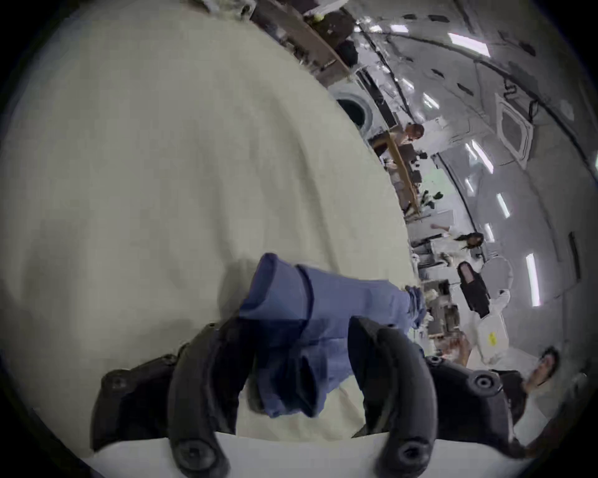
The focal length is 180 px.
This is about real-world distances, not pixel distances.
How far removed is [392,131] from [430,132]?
5.242m

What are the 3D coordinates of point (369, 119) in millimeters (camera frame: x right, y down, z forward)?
(538, -924, 1094)

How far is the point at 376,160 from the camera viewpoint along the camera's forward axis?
0.856m

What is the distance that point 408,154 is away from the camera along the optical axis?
1683mm

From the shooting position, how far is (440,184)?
3946 millimetres

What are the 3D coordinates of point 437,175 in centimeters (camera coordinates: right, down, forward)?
(422.1, -196.3, 410.4)

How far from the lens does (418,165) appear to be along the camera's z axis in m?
3.477

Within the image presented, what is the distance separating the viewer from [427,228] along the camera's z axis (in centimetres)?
422.2

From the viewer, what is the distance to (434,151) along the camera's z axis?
4849 millimetres

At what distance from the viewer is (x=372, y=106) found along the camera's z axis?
982mm

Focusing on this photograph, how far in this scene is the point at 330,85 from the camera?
2.880ft

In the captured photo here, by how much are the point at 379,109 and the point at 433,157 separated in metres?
6.679

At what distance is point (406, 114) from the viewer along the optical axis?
5.289 meters

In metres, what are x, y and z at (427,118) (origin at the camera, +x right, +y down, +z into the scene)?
(5.204, -4.929, 4.821)
